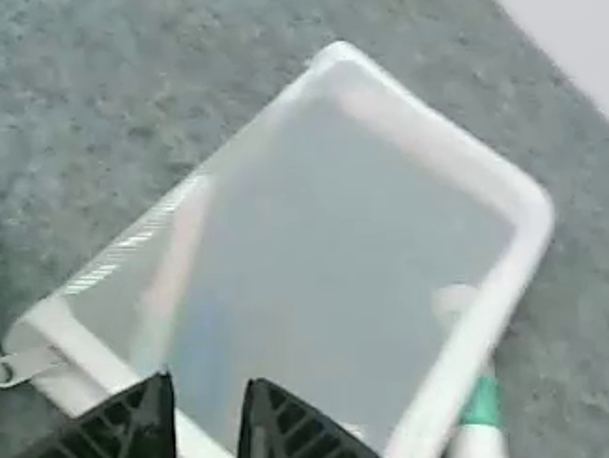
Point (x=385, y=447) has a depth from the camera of 30.4 cm.
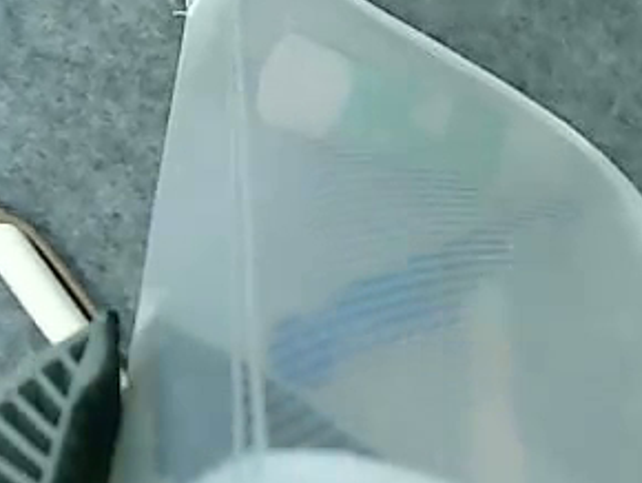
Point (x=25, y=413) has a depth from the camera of 11.2 cm.
